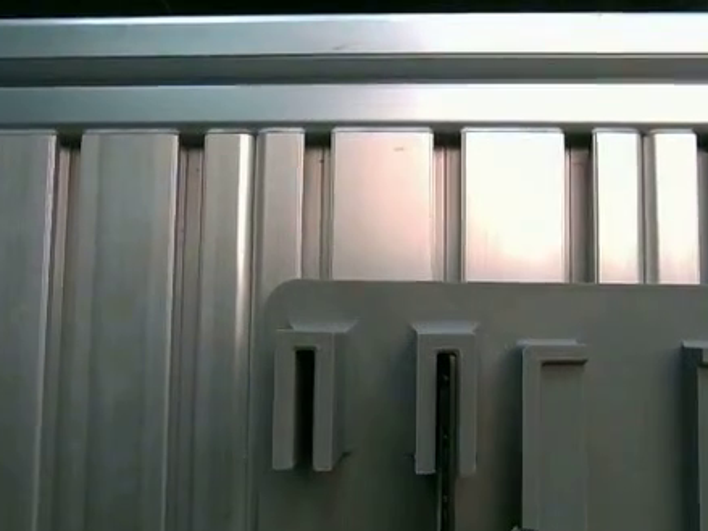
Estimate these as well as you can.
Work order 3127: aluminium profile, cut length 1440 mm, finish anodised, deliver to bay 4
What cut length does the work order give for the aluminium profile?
1440 mm
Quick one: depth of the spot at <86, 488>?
Around 194 millimeters
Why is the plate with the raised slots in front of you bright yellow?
The plate with the raised slots is grey, not yellow.
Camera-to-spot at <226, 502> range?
Around 189 millimeters
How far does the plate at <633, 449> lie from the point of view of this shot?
Around 175 millimeters
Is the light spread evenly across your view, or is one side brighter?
The right side is brighter
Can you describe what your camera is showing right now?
A grey plate with raised, upright rectangular slots sits in front of a silvery ribbed metal surface.
